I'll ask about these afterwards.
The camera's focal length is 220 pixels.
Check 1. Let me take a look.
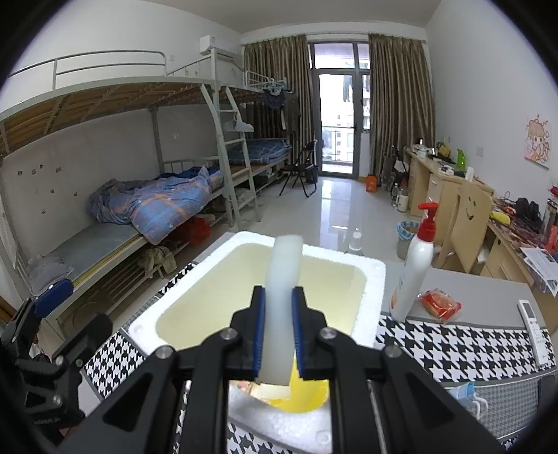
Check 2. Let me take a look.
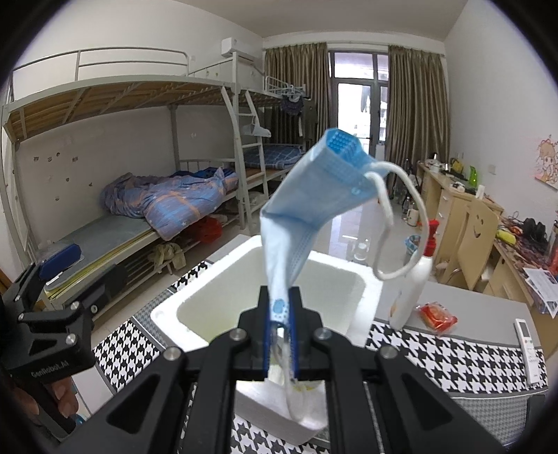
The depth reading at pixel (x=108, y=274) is 0.10 meters.
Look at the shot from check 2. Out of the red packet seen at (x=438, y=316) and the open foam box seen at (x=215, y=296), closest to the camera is the open foam box.
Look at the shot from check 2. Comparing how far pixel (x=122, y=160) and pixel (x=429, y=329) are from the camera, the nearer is pixel (x=429, y=329).
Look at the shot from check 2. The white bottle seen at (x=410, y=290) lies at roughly 0.27 meters from the camera.
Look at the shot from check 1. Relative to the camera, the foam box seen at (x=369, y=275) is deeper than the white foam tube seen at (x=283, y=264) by 0.04 meters.
